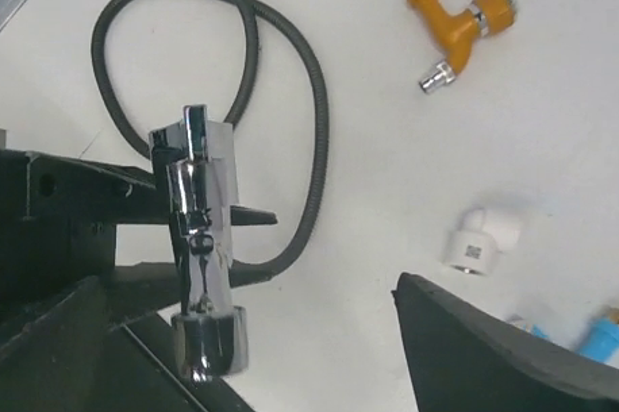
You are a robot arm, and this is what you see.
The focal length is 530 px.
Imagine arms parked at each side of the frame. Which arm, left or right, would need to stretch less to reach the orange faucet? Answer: right
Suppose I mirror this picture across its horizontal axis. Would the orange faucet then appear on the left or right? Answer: right
